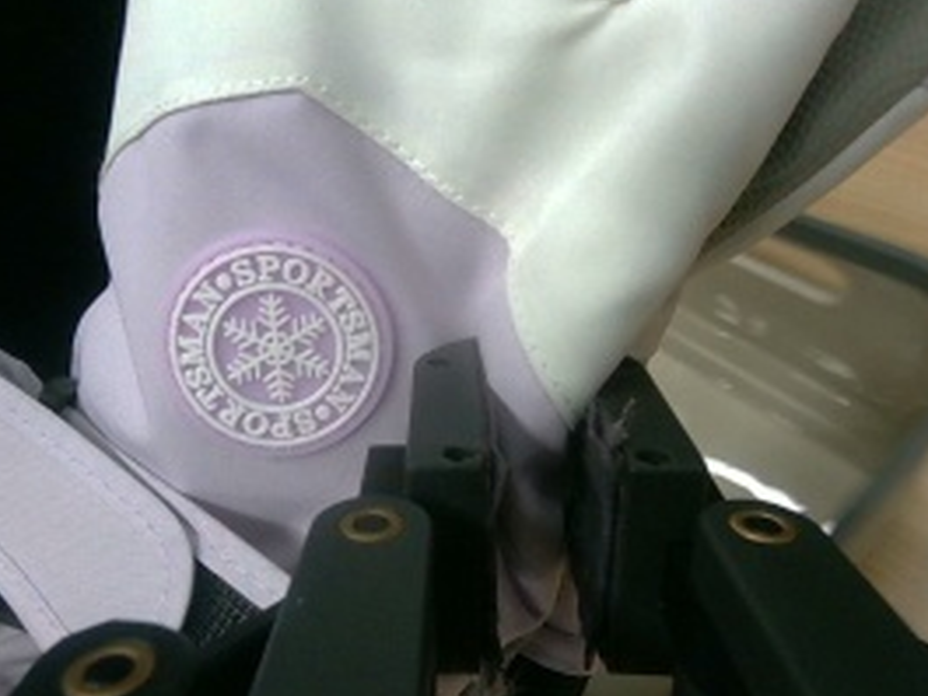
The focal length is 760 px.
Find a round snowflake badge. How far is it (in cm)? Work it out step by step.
Location: (274, 348)
Opposite edges: (169, 344), (386, 344)
Apparent size = 386 − 169 = 217 px
Real size ≈ 2.7 cm
Depth = focal length × real size / apparent size = 760 × 2.7 / 217 = 9.5 cm
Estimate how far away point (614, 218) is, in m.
0.085
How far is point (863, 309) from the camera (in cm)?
26.8
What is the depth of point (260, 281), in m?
0.092
